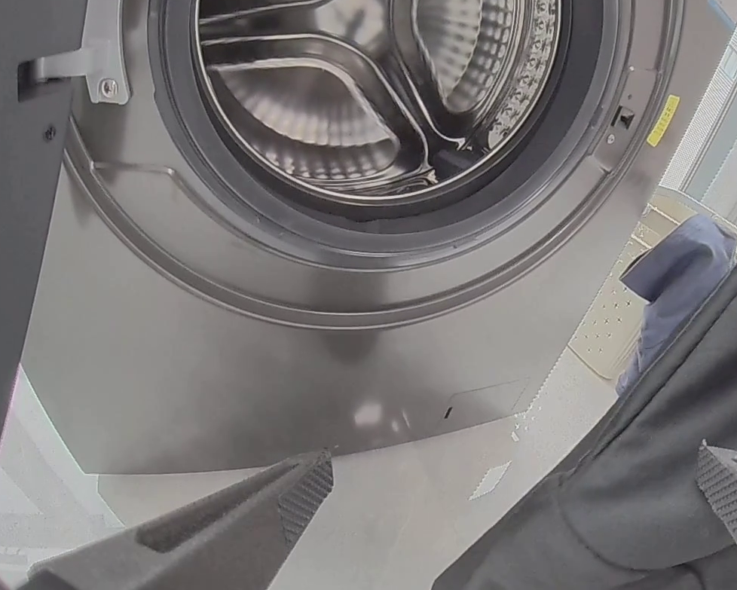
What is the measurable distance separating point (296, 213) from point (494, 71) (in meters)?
0.44

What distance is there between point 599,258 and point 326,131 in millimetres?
386

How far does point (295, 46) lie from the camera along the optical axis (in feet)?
1.44

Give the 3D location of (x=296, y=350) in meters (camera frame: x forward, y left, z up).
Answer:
(0.349, 0.062, -0.047)

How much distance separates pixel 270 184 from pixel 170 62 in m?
0.13

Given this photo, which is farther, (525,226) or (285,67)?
(285,67)

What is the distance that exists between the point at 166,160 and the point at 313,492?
8.49 inches

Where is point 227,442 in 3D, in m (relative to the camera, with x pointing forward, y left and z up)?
(0.410, 0.151, -0.151)

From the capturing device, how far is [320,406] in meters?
0.41

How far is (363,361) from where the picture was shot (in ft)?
1.24

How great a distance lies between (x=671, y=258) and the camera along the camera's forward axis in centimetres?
46.1

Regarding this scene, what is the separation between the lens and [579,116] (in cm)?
26.3

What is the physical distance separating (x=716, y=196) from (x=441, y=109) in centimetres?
164.8

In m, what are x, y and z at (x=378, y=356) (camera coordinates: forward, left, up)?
(0.379, -0.008, -0.058)

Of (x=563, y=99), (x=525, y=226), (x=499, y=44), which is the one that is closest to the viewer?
(x=563, y=99)

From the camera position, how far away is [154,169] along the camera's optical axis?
0.776 ft

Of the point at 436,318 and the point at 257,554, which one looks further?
the point at 436,318

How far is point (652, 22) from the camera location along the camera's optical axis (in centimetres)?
21.2

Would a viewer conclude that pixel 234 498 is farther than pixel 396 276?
No

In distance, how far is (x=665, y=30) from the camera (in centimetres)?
21.6

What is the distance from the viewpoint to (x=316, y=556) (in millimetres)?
394

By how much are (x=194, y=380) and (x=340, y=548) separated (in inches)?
9.25

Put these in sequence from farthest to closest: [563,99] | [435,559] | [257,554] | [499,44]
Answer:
[499,44] > [435,559] > [563,99] > [257,554]
